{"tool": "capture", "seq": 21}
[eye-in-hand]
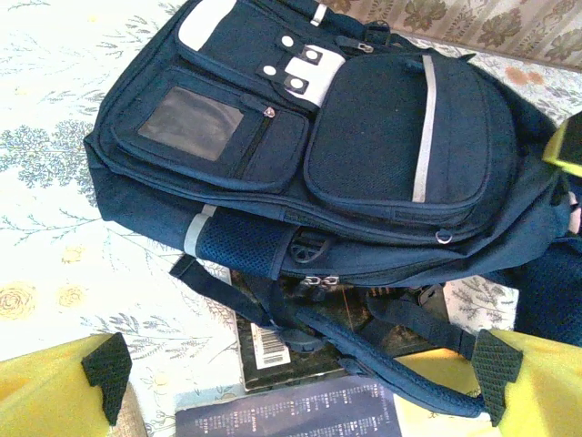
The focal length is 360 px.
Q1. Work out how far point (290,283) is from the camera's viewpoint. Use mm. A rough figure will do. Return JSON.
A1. {"estimate_mm": 320}

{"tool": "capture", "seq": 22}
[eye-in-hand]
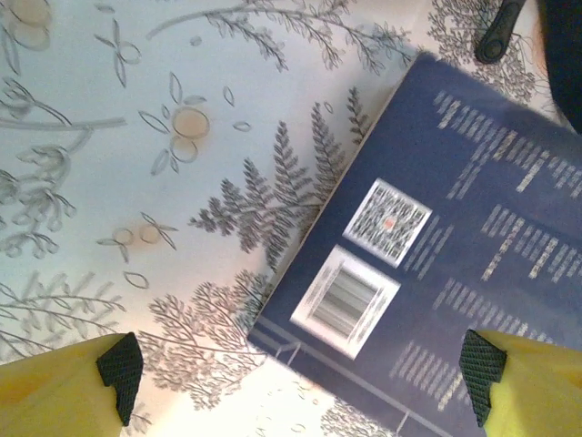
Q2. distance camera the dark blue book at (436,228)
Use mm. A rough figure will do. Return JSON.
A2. {"estimate_mm": 132}

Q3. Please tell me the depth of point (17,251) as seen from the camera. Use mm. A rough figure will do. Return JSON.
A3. {"estimate_mm": 114}

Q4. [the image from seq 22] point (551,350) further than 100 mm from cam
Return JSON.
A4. {"estimate": false}

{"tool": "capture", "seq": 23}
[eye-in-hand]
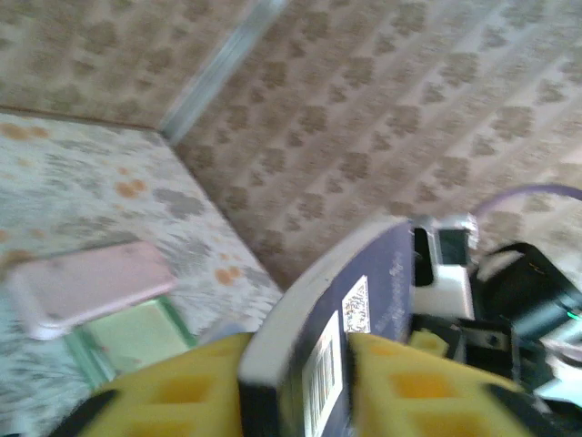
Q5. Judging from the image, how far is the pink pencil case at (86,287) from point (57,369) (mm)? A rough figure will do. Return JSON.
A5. {"estimate_mm": 94}

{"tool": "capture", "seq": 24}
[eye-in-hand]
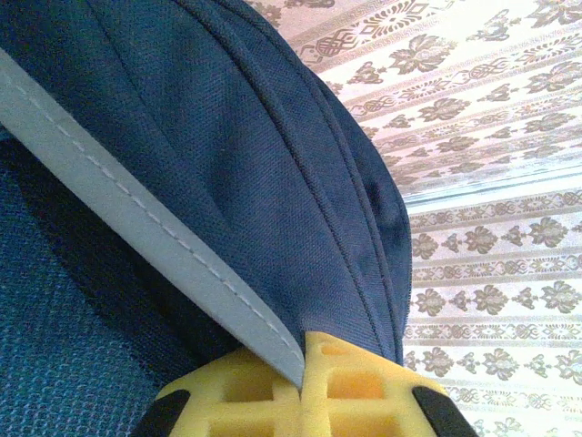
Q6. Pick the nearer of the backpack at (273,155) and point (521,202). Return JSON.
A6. {"estimate": "backpack at (273,155)"}

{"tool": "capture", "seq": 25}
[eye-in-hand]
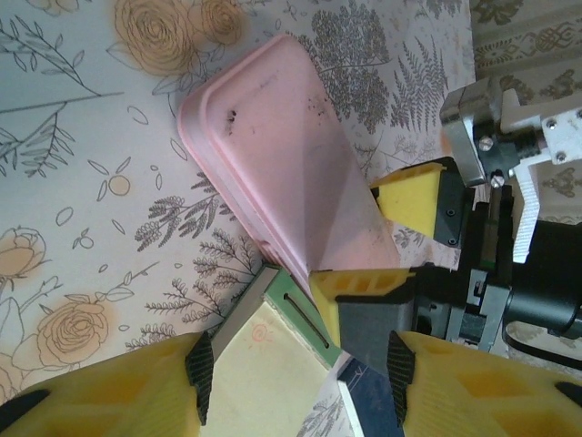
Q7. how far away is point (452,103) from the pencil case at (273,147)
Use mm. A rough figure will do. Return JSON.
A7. {"estimate_mm": 89}

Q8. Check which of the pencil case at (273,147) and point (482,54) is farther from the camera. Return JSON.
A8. {"estimate": "point (482,54)"}

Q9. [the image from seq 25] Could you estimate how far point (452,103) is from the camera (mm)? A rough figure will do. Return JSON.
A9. {"estimate_mm": 161}

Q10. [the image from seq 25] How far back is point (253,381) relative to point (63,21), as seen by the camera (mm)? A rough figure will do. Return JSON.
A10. {"estimate_mm": 58}

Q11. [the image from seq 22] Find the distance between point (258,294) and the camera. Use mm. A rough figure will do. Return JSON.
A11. {"estimate_mm": 147}

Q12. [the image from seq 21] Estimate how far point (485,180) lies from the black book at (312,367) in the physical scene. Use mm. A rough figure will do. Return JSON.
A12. {"estimate_mm": 217}

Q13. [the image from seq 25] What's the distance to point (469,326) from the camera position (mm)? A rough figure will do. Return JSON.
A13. {"estimate_mm": 168}

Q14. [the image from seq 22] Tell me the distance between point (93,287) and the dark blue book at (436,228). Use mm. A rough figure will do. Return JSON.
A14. {"estimate_mm": 126}

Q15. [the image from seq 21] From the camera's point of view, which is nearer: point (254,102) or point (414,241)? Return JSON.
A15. {"estimate": "point (414,241)"}

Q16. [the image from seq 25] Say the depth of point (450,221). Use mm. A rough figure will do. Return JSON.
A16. {"estimate_mm": 251}

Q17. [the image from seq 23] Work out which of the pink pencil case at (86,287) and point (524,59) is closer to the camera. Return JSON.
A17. {"estimate": "pink pencil case at (86,287)"}

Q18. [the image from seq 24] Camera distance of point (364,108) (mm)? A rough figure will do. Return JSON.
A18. {"estimate_mm": 499}

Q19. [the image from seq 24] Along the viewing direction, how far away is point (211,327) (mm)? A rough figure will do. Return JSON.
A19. {"estimate_mm": 81}

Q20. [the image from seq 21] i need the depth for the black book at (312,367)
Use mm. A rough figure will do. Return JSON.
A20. {"estimate_mm": 307}

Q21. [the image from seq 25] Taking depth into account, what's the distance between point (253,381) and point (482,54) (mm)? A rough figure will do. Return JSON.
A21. {"estimate_mm": 594}

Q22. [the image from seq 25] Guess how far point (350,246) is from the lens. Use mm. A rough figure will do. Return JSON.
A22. {"estimate_mm": 237}

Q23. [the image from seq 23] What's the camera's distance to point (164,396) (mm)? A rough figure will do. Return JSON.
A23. {"estimate_mm": 68}

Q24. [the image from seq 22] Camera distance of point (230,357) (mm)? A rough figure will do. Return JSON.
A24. {"estimate_mm": 145}

